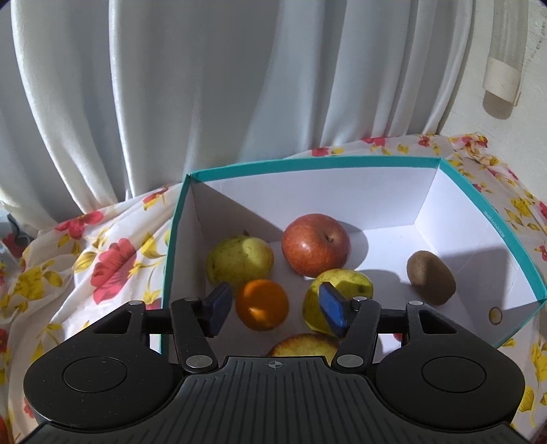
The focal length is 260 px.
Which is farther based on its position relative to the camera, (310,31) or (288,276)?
(310,31)

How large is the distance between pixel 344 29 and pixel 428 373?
0.441m

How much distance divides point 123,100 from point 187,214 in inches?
7.04

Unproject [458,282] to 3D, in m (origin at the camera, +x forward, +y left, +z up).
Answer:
(0.239, -0.219, -0.067)

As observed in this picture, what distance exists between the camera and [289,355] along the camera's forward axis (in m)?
0.157

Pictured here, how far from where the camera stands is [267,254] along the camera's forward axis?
0.761 ft

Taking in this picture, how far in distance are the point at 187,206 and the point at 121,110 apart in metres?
0.171

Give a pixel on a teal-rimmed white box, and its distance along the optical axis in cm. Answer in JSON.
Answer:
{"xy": [307, 162], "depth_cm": 23.7}

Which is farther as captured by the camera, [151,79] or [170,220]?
[170,220]

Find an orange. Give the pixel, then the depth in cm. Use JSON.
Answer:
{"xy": [262, 304], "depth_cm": 17.2}

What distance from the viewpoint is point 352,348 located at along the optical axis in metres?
0.067

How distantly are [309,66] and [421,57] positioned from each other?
0.866 ft

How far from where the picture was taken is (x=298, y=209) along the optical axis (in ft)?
0.900

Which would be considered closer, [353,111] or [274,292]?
[274,292]

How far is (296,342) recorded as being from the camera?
6.54 inches

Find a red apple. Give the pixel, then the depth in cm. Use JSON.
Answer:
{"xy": [316, 244], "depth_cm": 23.5}

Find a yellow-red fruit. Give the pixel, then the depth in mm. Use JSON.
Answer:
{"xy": [304, 345], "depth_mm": 162}

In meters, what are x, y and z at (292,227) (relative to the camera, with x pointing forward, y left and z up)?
(0.247, -0.018, -0.002)

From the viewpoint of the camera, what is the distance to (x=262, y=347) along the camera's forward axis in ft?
0.700

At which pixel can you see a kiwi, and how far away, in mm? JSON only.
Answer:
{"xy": [430, 282], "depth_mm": 227}

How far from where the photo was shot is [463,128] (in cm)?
49.7

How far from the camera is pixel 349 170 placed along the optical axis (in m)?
0.248
